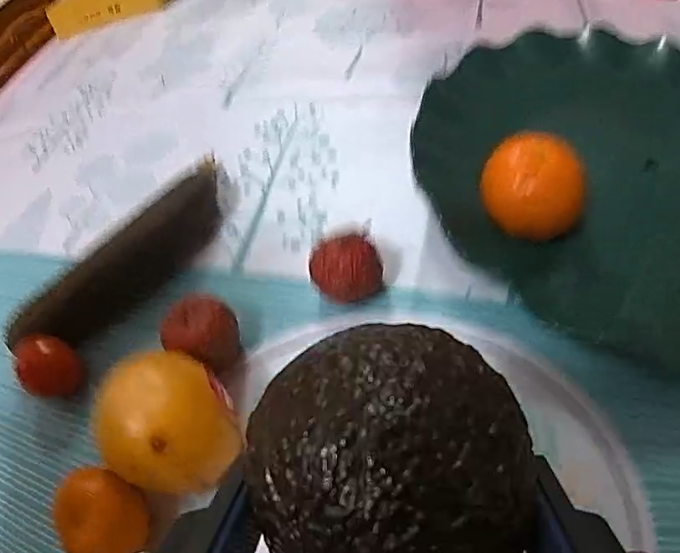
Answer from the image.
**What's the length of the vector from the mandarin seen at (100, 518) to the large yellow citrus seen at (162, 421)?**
1.8 inches

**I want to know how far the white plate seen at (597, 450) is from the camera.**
6.2 inches

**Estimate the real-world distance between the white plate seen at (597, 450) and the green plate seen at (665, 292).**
3.0 inches

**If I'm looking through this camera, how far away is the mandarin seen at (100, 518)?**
5.9 inches

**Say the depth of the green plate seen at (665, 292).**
7.2 inches

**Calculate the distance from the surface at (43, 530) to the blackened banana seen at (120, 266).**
5.0 inches

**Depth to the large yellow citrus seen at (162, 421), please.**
6.0 inches

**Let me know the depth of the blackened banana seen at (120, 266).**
8.8 inches

